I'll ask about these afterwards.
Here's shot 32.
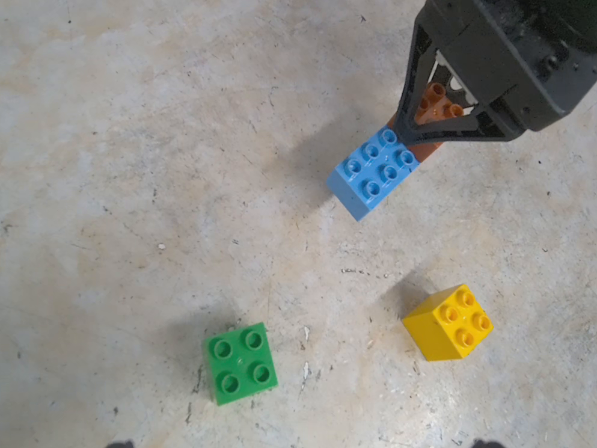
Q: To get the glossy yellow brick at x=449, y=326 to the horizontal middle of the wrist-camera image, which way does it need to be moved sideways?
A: Left.
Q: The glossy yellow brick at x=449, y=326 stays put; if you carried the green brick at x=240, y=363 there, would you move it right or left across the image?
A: Right.
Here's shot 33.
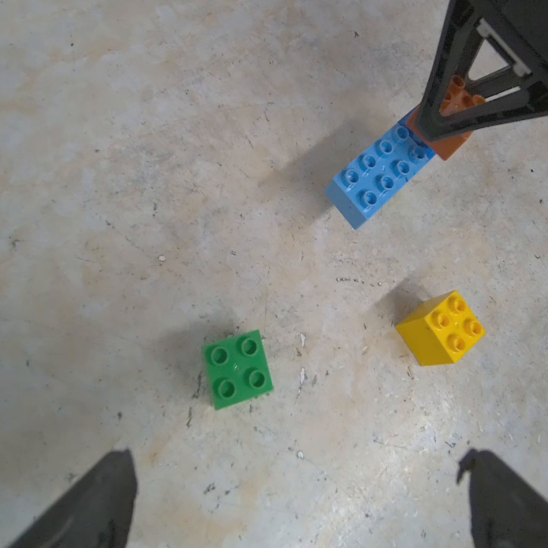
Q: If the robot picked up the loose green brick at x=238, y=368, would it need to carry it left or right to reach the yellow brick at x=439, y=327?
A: Right.
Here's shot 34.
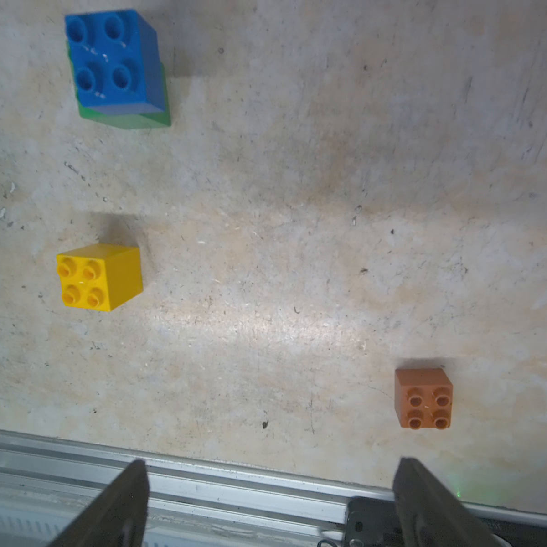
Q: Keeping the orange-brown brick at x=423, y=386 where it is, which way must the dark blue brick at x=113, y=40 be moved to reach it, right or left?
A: Right.
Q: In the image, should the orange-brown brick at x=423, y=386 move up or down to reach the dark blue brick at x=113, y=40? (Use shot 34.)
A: Up.
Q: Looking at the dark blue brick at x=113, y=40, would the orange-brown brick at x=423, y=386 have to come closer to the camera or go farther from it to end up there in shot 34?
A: Closer.
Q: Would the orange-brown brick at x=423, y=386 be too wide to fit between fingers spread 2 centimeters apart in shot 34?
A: Yes.
